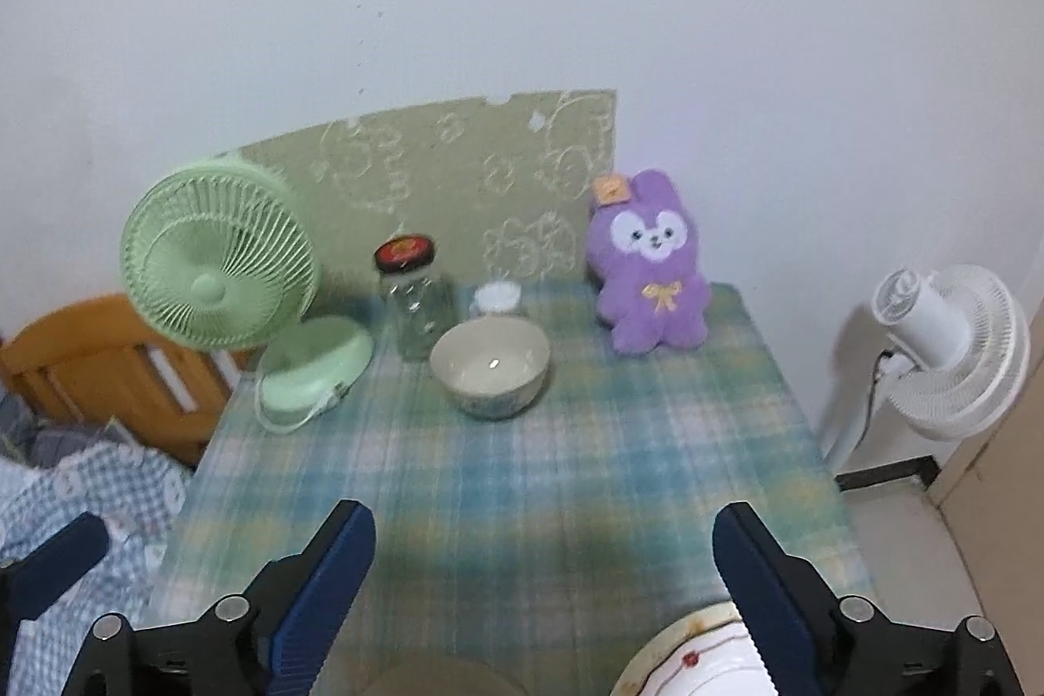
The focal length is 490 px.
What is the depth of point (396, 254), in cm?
50.7
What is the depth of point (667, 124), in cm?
53.0
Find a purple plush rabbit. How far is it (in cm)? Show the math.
Pixel: (640, 243)
Opposite edges: (596, 273), (697, 253)
Apparent size = √((697 - 596)² + (273 - 253)²) = 103 px
Actual size ≈ 12.3 cm
Distance from the camera = focal length × actual size / apparent size = 490 × 12.3 / 103 = 58.5 cm
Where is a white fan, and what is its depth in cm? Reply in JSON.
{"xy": [956, 372], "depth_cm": 52.3}
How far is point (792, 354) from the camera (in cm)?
79.5
